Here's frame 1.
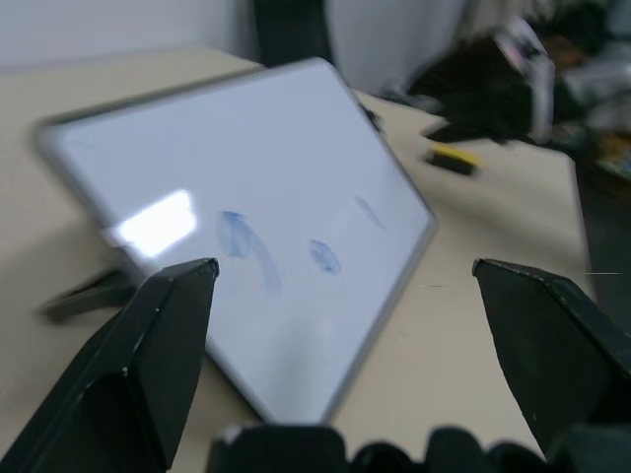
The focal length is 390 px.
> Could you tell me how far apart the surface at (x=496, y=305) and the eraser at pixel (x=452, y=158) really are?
46.6 centimetres
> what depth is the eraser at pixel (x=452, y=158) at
52.0 centimetres
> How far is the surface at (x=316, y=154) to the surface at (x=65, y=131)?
16.6 centimetres
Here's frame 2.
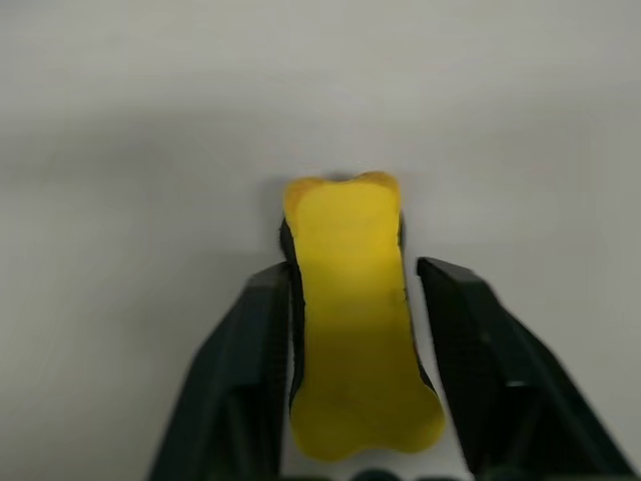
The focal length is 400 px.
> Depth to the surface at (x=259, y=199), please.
13.0 centimetres
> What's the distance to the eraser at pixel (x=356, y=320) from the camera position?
9.8 centimetres
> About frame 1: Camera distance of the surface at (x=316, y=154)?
28.8 centimetres
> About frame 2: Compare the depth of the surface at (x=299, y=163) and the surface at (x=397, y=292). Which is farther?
the surface at (x=299, y=163)
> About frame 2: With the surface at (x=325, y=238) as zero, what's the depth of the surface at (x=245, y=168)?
3.0 centimetres
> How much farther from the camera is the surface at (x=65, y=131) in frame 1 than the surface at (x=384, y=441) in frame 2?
7.5 centimetres
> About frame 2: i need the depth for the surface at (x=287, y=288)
9.3 centimetres
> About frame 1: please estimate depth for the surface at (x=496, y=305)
9.3 centimetres
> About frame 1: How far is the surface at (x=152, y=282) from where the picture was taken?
7.5 centimetres
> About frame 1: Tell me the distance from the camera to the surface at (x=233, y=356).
17.6 centimetres
